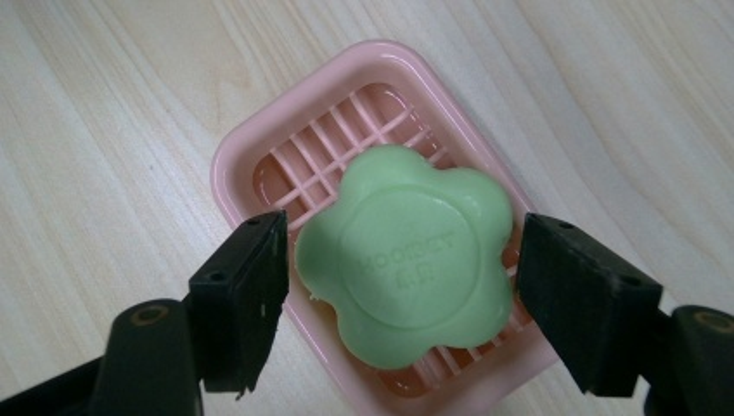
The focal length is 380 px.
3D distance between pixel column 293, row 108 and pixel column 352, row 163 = 3.4 cm
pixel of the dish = column 260, row 148
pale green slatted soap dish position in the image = not found
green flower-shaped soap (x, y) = column 404, row 253
